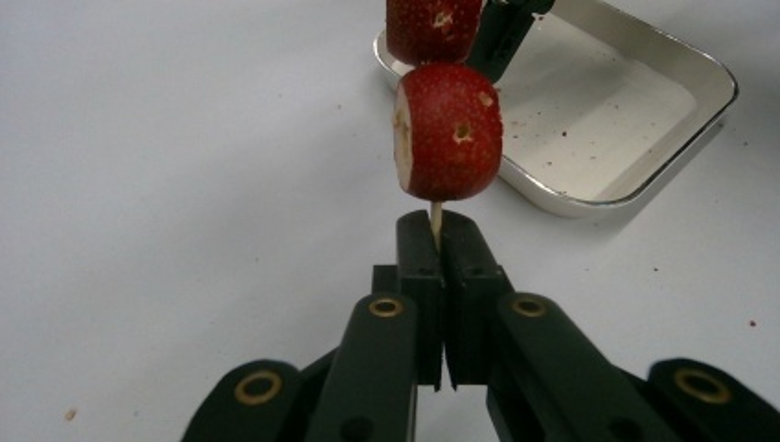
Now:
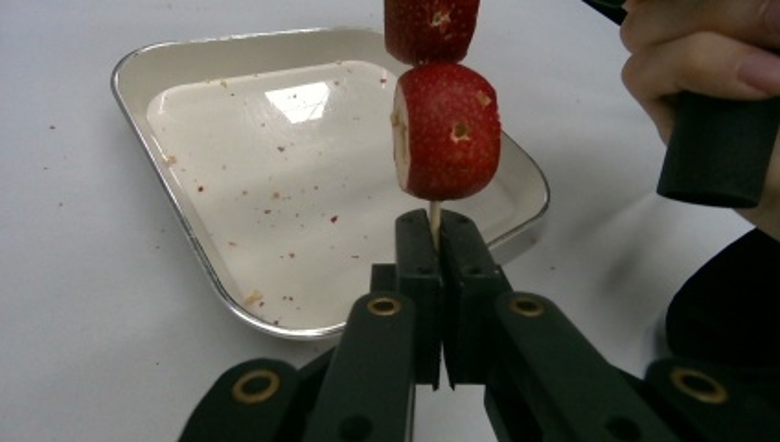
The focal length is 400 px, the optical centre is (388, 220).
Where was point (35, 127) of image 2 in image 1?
[329, 109]
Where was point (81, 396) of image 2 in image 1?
hidden
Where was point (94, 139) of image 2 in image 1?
[368, 109]
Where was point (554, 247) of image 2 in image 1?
[741, 127]
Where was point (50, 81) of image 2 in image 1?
[315, 74]
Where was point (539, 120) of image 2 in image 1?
[684, 22]
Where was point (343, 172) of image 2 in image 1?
[550, 98]
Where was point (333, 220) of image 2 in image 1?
[563, 134]
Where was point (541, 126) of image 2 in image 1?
[687, 26]
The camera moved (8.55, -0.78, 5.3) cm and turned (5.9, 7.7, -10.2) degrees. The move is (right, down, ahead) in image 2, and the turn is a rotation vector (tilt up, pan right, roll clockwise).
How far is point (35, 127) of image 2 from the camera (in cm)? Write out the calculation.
Match in image 1: (329, 109)
Lens distortion: small
With the camera's turn undone = (329, 109) rotated by (-5.9, -7.7, 10.2) degrees = (292, 136)
Disparity in x = 292 - 35 = 257 px
Pixels from centre = 292 - 388 = -96 px
Depth = (focal length * move right - pixels from centre * move ahead) / disparity = (400 * 8.55 - (-96) * 5.3) / 257 = (3420 - (-508.8)) / 257 = 3928.8 / 257 = 15.3 cm
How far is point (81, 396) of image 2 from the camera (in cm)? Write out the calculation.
Match in image 1: hidden, so can't triangulate
Depth ~ 10.3 cm
